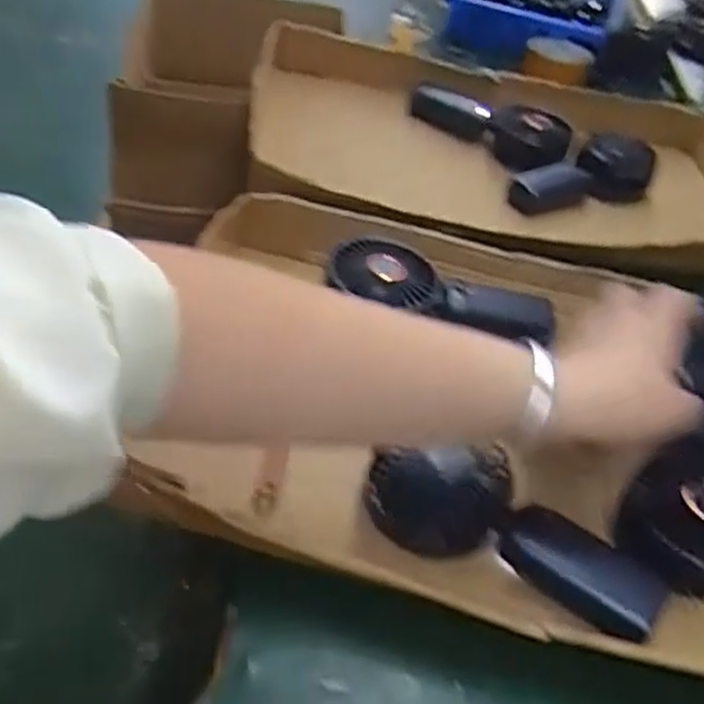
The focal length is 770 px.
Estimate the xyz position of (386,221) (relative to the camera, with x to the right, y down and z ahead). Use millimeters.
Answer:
(28, -106, 628)

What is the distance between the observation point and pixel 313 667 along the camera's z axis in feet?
1.32

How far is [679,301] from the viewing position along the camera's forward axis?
45.9 cm

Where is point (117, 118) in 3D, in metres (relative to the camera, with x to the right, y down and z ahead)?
(-0.267, -0.265, 0.878)

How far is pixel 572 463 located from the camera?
1.746 ft

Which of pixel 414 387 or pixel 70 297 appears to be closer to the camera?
pixel 70 297

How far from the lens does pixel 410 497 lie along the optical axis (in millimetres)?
467

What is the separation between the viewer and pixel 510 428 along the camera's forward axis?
411 mm

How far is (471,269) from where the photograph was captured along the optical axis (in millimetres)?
633

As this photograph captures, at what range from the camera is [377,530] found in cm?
47.2

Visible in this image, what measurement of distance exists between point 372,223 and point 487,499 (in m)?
0.26

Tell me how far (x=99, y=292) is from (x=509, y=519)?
27.9cm

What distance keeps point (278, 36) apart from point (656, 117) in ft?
1.44

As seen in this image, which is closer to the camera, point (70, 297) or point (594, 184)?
point (70, 297)

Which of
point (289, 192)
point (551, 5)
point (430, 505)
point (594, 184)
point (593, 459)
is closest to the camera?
point (430, 505)

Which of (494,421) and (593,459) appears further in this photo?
(593,459)

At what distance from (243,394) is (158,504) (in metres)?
0.09

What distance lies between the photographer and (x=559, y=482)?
0.53 meters

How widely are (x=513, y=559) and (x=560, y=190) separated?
0.46 meters

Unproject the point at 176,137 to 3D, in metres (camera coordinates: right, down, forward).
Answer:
(-0.197, -0.241, 0.870)

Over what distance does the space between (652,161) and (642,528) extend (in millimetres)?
489

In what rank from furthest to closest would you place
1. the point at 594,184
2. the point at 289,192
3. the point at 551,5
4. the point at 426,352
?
the point at 551,5
the point at 594,184
the point at 289,192
the point at 426,352

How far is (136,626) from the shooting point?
116.1 centimetres
